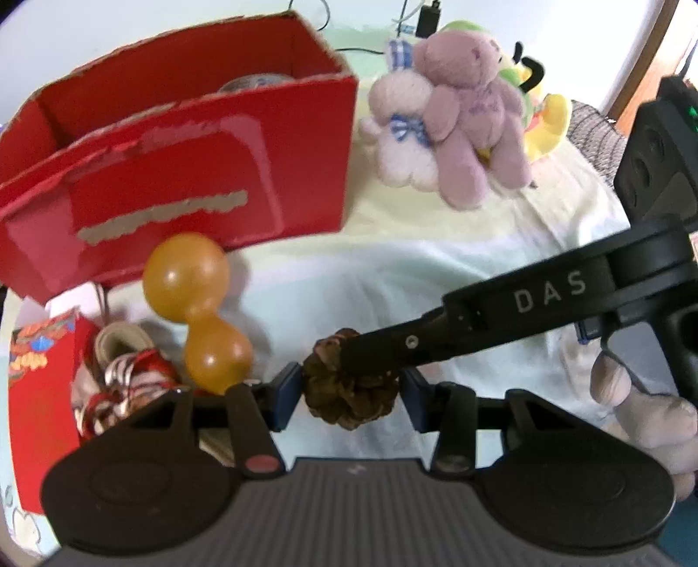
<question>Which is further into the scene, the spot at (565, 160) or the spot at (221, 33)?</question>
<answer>the spot at (565, 160)</answer>
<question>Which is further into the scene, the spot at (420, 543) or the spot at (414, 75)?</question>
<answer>the spot at (414, 75)</answer>
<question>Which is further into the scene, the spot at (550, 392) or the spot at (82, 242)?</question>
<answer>the spot at (550, 392)</answer>
